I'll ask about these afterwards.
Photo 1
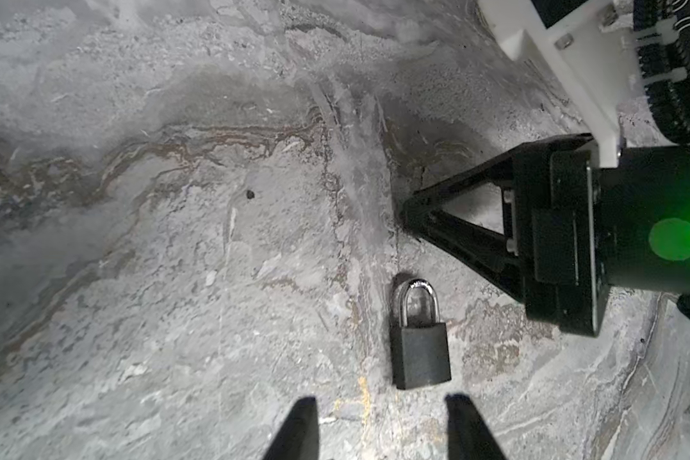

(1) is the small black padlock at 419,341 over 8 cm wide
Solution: no
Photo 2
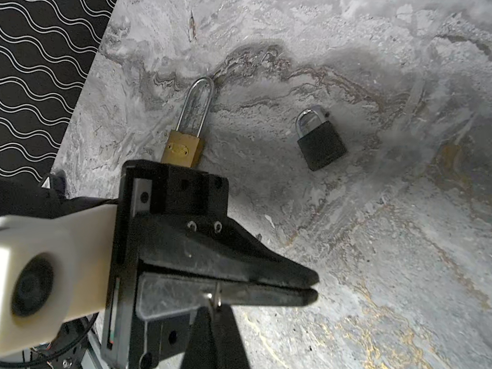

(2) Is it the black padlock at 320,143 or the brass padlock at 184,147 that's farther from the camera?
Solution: the brass padlock
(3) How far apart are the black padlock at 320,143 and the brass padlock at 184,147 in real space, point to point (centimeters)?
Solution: 16.3 cm
